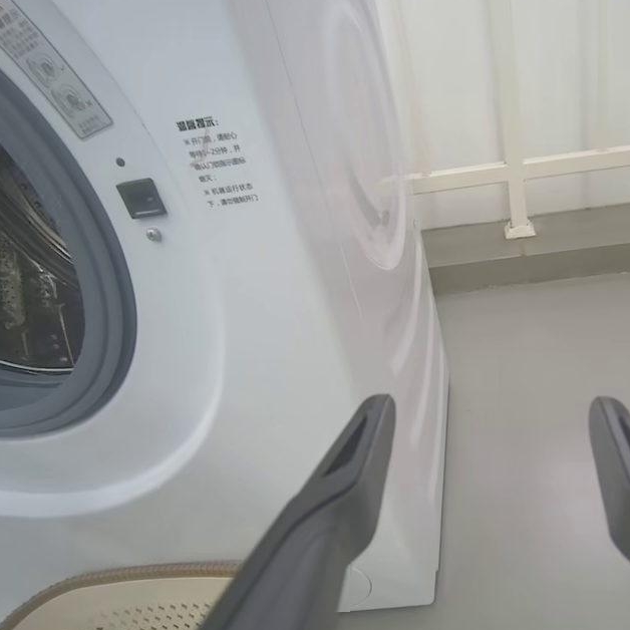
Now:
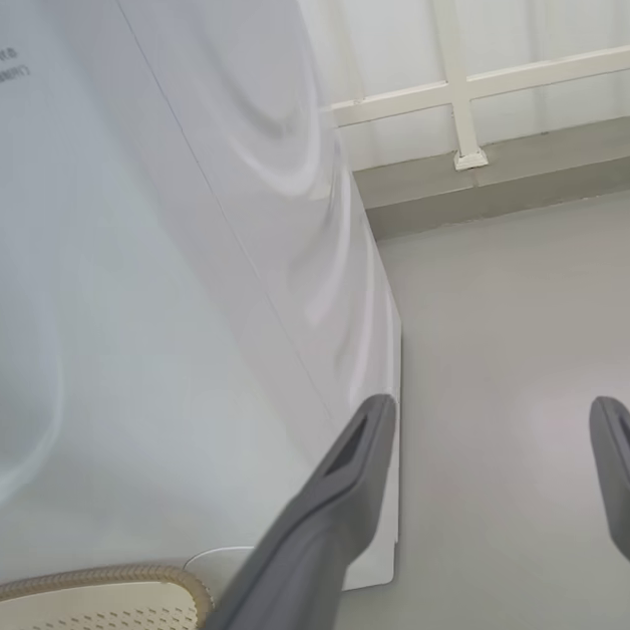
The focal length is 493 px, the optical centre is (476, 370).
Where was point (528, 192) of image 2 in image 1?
[570, 262]
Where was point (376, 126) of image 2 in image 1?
[438, 195]
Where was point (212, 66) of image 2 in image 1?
[351, 180]
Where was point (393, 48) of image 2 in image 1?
[460, 131]
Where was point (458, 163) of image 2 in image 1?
[509, 232]
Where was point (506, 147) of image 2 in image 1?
[552, 220]
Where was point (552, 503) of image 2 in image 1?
[577, 547]
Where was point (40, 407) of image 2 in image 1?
[188, 422]
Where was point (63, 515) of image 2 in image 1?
[181, 511]
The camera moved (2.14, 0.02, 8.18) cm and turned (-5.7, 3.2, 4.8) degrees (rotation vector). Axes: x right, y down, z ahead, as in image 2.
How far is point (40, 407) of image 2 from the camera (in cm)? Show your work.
Match in image 1: (188, 422)
Lens distortion: too large to triangulate
Depth by eye ≈ 29.5 cm
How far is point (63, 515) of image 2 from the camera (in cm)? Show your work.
Match in image 1: (181, 511)
Lens distortion: too large to triangulate
Depth by eye ≈ 34.2 cm
